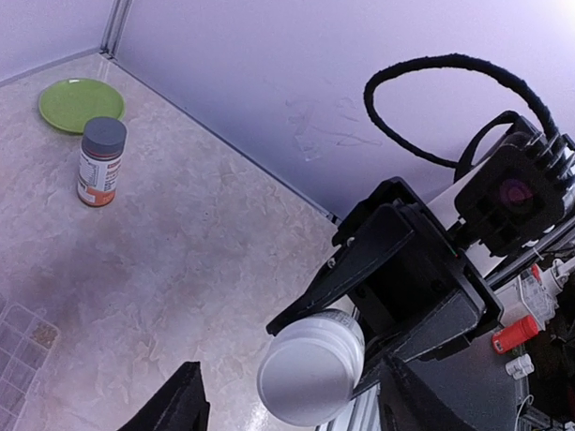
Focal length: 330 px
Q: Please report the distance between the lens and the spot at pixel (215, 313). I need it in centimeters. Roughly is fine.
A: 38 centimeters.
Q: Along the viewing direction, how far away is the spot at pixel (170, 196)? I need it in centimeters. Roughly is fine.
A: 46 centimeters.
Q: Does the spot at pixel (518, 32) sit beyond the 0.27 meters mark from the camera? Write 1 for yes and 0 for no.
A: 1
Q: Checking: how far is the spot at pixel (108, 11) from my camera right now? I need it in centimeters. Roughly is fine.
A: 55 centimeters.
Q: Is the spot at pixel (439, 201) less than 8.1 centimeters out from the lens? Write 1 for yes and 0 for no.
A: 0
